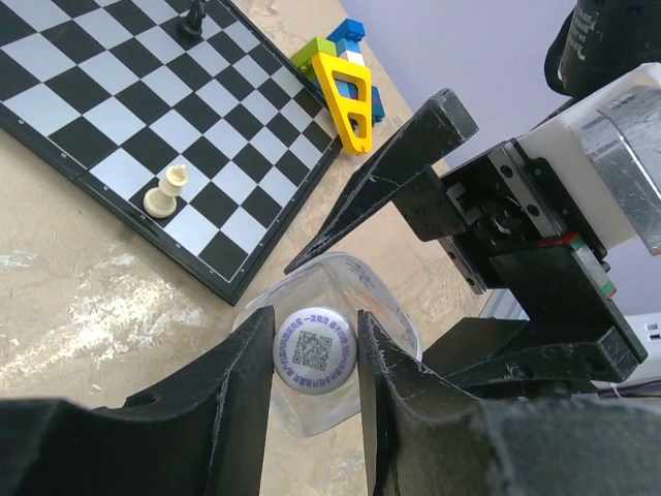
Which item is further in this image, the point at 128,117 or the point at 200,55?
the point at 200,55

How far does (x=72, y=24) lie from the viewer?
1.150 feet

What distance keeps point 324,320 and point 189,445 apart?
0.079 meters

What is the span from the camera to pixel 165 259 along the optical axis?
346 millimetres

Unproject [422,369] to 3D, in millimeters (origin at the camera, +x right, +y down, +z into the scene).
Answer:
(19, 26, 90)

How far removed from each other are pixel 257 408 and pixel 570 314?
0.145 m

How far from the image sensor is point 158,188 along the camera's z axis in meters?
0.328

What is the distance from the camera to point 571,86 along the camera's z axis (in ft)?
0.635

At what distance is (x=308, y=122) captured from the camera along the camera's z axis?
0.494m

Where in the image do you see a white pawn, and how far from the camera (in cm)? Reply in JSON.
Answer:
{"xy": [166, 190], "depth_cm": 30.7}

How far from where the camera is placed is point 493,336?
0.212 metres

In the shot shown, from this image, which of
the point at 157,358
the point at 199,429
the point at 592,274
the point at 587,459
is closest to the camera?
the point at 587,459

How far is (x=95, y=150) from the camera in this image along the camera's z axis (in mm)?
322

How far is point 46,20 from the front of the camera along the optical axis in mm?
338

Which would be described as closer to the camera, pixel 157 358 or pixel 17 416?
pixel 17 416

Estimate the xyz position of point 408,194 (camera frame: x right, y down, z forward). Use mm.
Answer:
(40, -32, 226)

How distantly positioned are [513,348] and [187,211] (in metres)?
0.281

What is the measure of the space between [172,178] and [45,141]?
0.341ft
